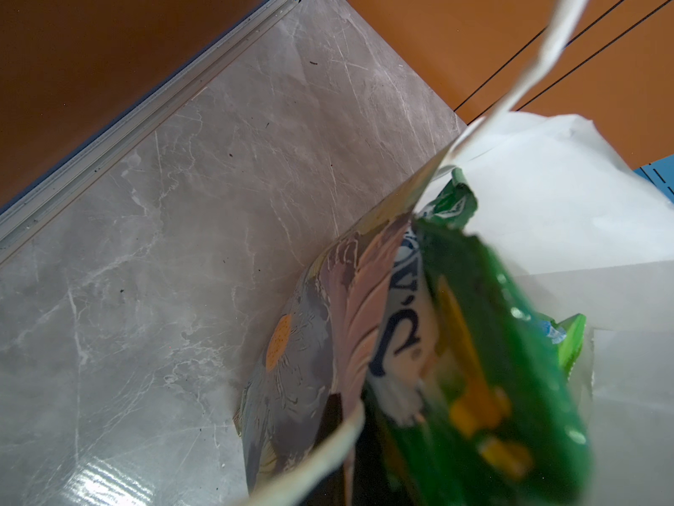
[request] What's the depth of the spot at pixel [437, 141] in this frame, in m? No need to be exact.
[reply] 0.48 m
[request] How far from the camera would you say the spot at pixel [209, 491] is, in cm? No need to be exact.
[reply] 25 cm
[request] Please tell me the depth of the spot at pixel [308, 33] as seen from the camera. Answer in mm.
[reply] 420 mm
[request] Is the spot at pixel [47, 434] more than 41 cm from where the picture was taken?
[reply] No
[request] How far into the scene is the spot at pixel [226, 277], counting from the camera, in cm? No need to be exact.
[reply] 30 cm
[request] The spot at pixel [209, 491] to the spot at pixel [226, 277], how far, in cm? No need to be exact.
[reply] 18 cm
